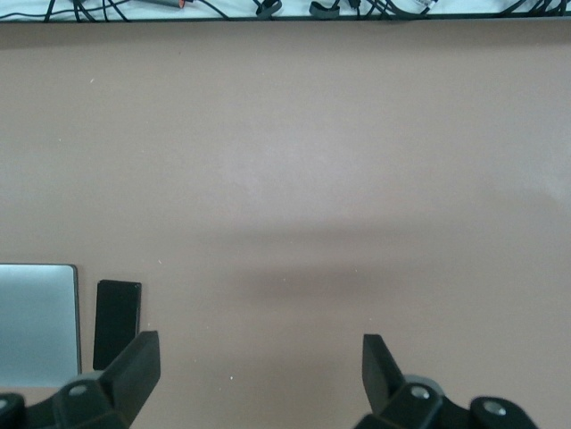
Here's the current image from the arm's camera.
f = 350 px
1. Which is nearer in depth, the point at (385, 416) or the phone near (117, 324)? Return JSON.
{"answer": "point at (385, 416)"}
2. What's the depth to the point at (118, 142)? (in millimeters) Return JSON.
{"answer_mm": 568}
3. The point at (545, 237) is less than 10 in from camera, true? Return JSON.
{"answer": false}
